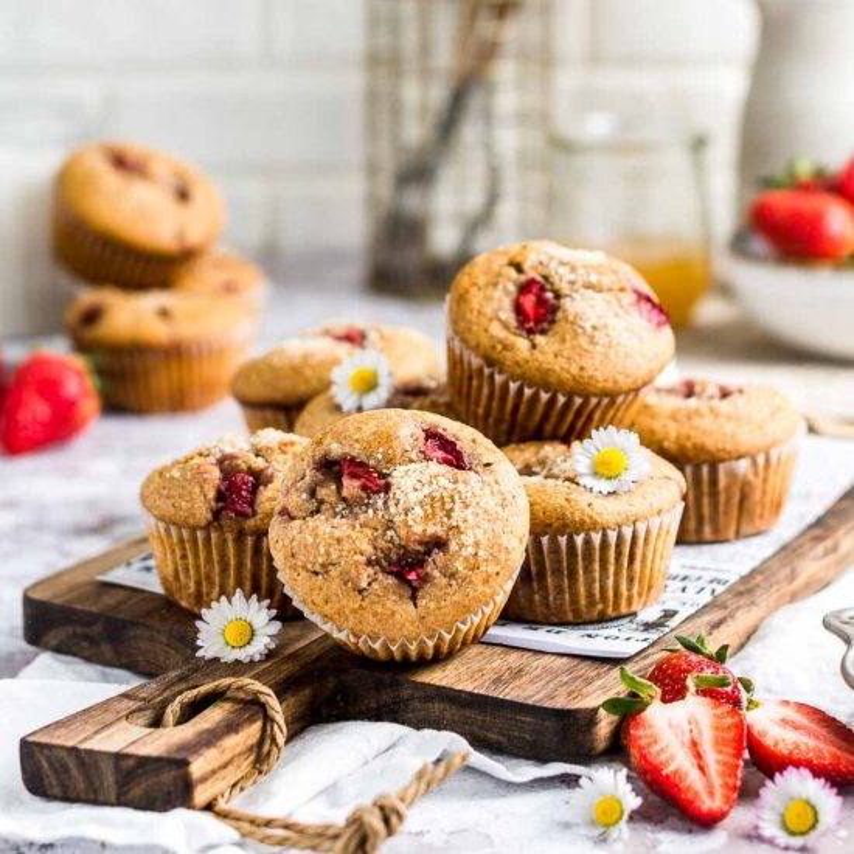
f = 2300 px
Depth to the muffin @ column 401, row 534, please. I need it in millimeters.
614
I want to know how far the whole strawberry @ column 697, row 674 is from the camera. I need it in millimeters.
596
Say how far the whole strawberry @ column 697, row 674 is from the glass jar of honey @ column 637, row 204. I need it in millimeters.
545
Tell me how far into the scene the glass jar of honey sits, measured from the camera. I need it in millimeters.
1112
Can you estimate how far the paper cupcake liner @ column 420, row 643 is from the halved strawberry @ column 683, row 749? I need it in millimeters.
84
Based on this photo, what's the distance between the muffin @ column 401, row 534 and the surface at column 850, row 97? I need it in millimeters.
592
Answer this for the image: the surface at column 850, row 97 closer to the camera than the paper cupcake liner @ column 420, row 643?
nope
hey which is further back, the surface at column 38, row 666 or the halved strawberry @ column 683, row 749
surface at column 38, row 666
